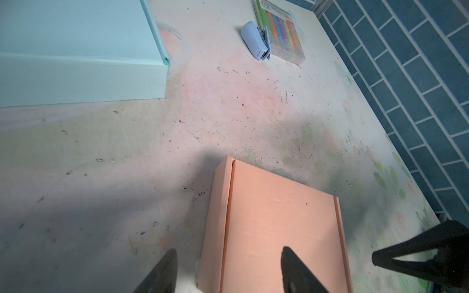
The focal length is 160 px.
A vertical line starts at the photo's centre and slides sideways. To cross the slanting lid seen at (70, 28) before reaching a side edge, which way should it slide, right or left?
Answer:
Left
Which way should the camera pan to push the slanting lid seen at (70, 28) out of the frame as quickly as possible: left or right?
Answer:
Right
